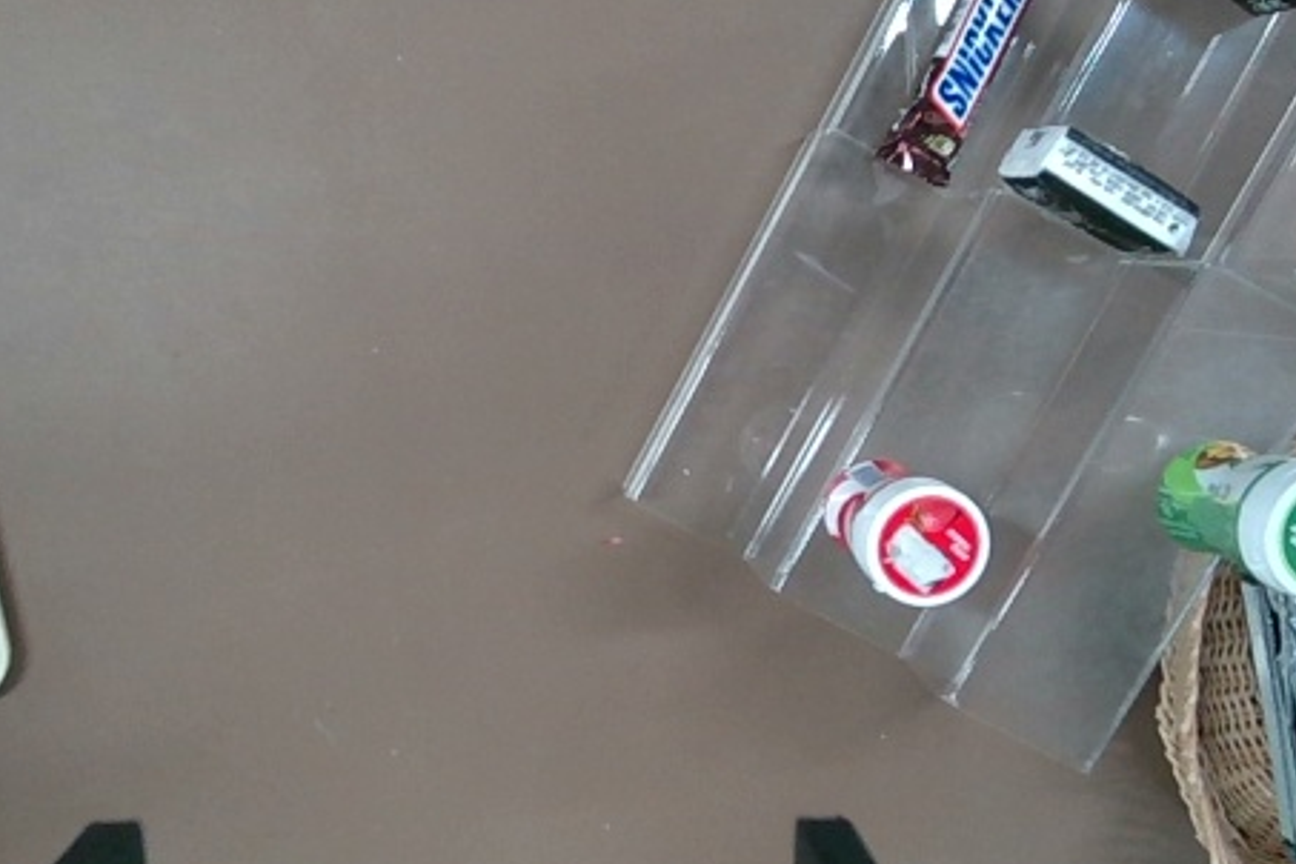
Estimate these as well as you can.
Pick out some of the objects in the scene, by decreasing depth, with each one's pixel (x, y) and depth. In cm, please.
- chocolate bar: [1094, 187]; 47.2 cm
- white red-lidded bottle: [922, 542]; 42.8 cm

